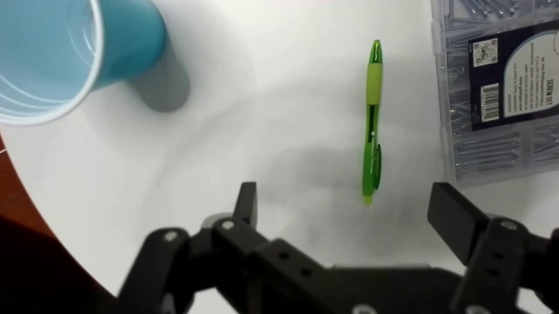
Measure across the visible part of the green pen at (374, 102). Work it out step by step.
Physical size ≈ 13.5 cm
Edges: (370, 203), (377, 39)
Size in pixels = √((377 − 370)² + (203 − 39)²) = 164 px
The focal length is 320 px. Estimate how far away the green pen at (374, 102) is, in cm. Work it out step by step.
Distance = focal length × physical size ÷ size in pixels = 320 × 13.5 ÷ 164 = 26.3 cm
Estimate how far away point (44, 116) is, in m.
0.160
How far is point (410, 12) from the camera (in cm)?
23.4
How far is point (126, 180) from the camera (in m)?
0.288
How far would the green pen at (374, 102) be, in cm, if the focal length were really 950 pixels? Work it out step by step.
Distance = focal length × physical size ÷ size in pixels = 950 × 13.5 ÷ 164 = 78.2 cm
